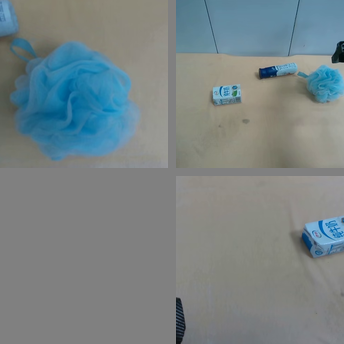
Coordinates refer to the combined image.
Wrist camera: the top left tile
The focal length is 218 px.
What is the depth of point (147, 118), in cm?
33.3
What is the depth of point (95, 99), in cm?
22.6
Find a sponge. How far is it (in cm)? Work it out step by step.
Pixel: (75, 107)
Opposite edges: (58, 47), (87, 155)
Apparent span = √((87 - 58)² + (155 - 47)²) = 112 px
Real span ≈ 12.3 cm
Distance from the camera = focal length · real span / apparent span = 218 · 12.3 / 112 = 23.9 cm
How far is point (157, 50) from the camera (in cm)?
35.8
